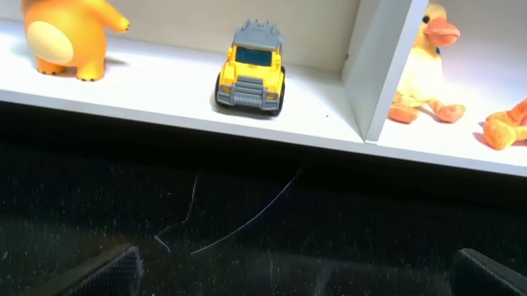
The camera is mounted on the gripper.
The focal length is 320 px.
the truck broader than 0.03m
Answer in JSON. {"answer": true}
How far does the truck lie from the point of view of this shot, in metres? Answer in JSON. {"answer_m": 0.278}
